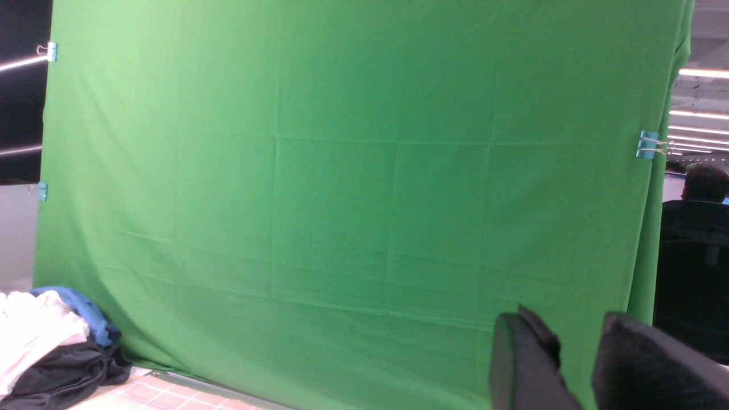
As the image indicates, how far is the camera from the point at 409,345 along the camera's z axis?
2.318 feet

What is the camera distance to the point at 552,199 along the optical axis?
631 mm

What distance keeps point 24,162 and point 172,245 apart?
39.0 centimetres

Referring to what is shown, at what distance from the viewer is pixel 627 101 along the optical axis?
0.59m

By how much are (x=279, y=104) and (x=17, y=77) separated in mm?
566

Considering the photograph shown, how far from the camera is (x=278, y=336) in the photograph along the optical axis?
0.77 meters

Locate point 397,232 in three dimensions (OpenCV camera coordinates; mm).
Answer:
(30, 25, 694)

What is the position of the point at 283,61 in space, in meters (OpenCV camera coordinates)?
(-0.127, -0.214, 0.721)

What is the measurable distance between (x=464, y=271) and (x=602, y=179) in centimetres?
20.0

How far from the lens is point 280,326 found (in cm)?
76.5

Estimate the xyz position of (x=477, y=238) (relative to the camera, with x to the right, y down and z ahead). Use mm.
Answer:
(131, 31, 663)

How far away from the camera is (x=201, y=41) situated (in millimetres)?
767

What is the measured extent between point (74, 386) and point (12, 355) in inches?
3.84

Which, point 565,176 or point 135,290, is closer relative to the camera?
point 565,176

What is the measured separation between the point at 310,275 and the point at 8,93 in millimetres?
695

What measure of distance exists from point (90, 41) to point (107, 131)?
0.15 m

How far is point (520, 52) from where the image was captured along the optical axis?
2.036 ft

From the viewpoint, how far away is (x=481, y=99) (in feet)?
2.10

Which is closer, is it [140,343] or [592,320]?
[592,320]

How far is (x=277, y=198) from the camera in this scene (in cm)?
74.5
